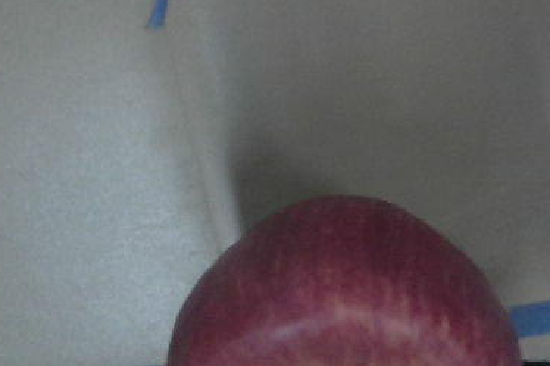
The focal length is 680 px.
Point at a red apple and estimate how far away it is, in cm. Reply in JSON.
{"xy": [343, 363], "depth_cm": 11.9}
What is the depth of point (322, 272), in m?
0.126
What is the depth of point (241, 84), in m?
0.175
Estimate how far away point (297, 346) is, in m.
0.120
